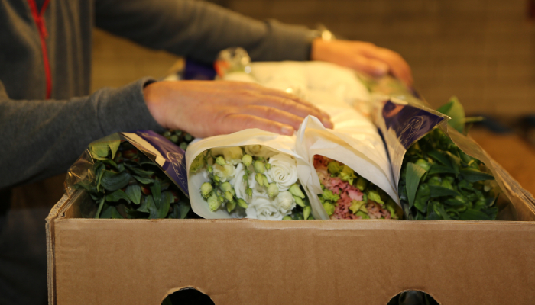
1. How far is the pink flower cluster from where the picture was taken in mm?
494
